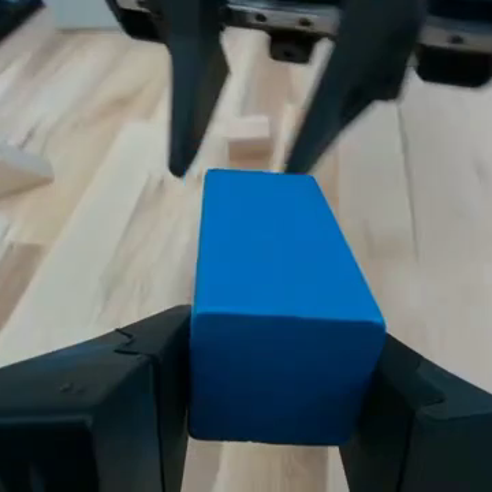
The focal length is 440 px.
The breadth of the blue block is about 1.2 inches.
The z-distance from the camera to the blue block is 2.9 inches.
